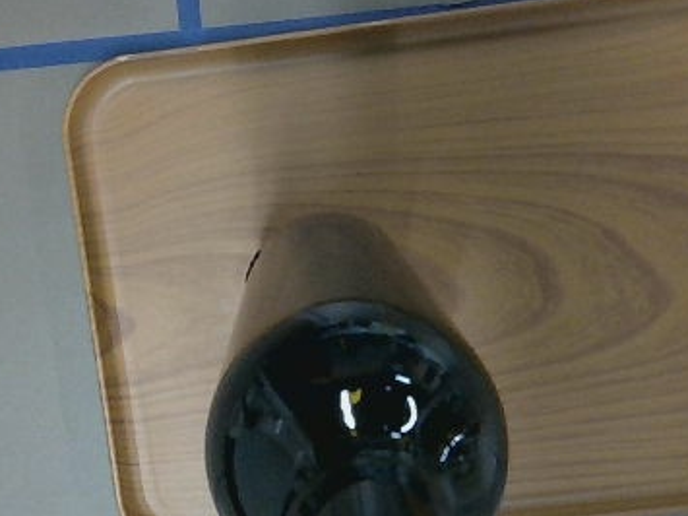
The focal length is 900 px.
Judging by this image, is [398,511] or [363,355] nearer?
[398,511]

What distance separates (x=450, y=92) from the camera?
386mm

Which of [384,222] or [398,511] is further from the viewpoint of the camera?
[384,222]

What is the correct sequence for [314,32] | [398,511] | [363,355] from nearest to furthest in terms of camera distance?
[398,511], [363,355], [314,32]

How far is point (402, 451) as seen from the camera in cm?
18.4

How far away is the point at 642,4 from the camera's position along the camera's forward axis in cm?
38.2

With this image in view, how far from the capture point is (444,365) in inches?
7.73

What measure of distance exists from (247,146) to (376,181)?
5.8 cm

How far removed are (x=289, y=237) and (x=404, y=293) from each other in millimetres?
137

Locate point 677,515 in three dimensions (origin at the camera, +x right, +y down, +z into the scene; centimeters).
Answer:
(14.8, 11.4, 40.1)

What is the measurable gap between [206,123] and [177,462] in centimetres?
15.1

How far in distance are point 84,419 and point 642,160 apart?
27.0 centimetres

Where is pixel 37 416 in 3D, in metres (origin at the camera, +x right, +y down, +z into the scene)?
(-0.138, 0.071, 0.400)

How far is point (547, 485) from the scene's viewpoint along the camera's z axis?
398 millimetres

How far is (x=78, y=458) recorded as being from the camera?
40.1 cm

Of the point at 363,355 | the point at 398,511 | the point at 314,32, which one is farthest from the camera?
the point at 314,32

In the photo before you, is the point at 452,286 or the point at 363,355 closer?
the point at 363,355

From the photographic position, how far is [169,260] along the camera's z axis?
393 mm

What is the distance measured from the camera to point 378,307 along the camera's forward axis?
0.202 metres

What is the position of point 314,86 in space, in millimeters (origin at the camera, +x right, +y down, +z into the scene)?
(-13, -74, 387)

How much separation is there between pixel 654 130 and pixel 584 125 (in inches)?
1.16

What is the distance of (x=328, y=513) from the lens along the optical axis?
0.544 feet
